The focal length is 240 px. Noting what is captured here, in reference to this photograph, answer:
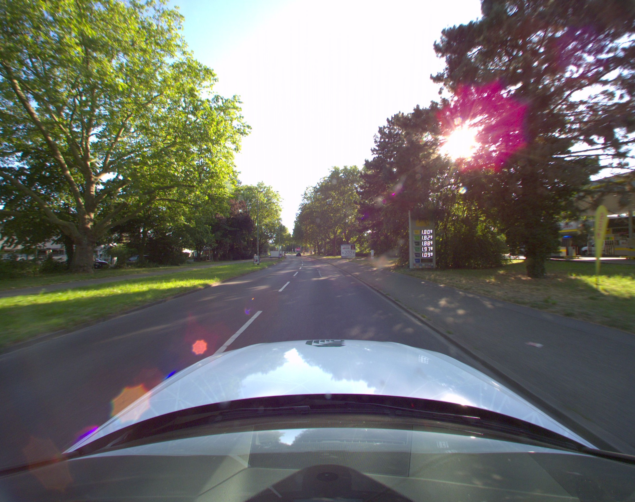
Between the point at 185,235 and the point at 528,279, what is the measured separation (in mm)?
31980

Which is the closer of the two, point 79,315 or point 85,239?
point 79,315

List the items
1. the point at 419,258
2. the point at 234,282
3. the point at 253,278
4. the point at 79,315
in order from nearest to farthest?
the point at 79,315, the point at 234,282, the point at 253,278, the point at 419,258

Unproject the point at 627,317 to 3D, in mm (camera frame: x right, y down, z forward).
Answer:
(5754, 1253, 4471)

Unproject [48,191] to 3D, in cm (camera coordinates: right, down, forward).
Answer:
(-2166, -458, 1883)

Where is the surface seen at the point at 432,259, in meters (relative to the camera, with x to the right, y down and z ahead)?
(7.56, 0.65, 16.29)

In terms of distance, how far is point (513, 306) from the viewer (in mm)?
5949

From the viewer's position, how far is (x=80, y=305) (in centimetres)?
666

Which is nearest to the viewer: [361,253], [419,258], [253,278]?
[253,278]

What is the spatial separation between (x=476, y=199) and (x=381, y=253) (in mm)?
30932

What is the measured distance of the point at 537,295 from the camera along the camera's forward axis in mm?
6621

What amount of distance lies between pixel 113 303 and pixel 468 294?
10914mm

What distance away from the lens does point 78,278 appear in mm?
14918

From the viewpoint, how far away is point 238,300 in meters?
7.67

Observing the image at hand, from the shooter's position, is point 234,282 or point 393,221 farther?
point 393,221

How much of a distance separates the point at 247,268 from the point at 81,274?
1135cm

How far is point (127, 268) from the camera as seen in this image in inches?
931

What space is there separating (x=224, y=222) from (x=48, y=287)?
29.7 metres

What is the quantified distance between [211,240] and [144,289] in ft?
96.5

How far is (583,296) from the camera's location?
6.17 m

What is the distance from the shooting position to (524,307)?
5.80 m

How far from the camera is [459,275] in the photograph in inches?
470
